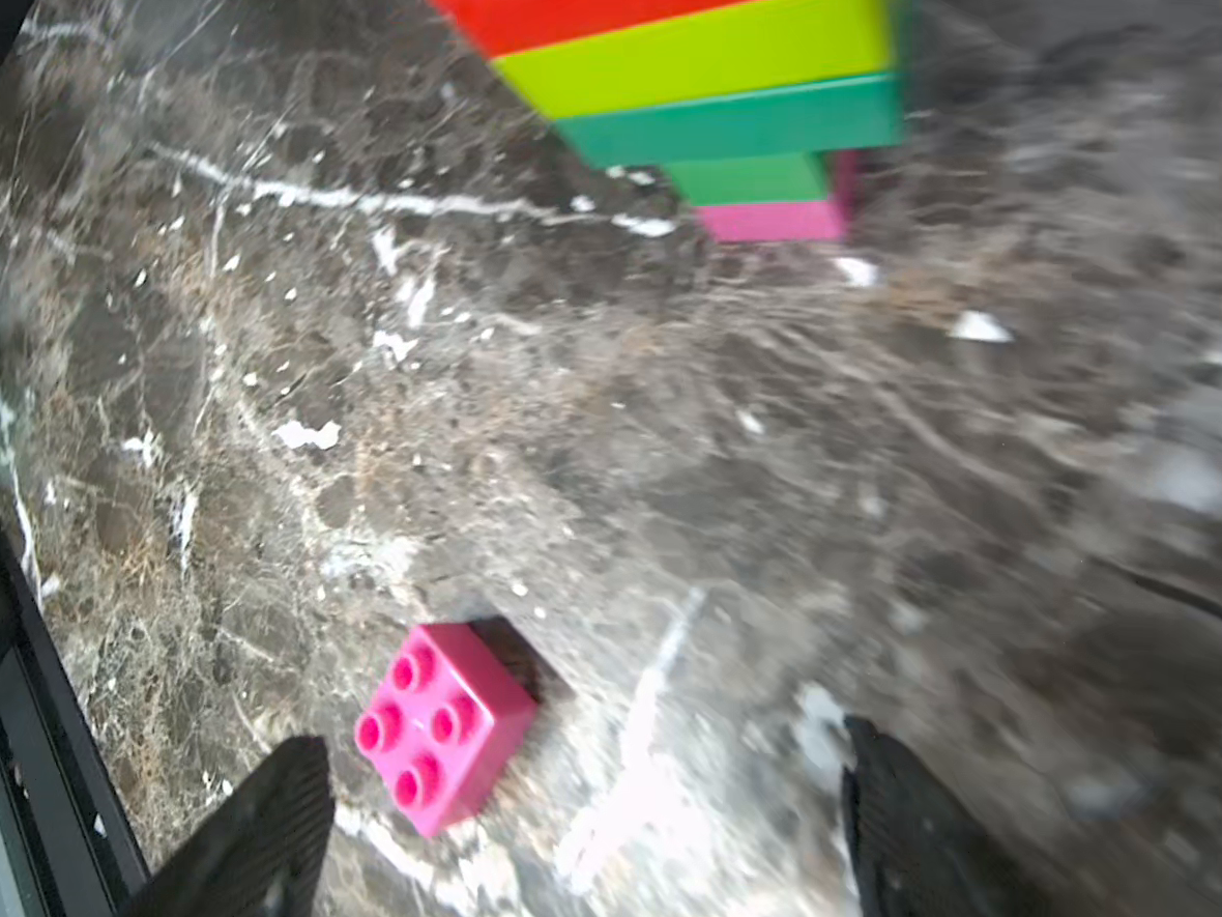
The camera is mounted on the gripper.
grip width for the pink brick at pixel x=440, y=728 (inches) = 1.4
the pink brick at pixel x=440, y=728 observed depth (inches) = 6.5
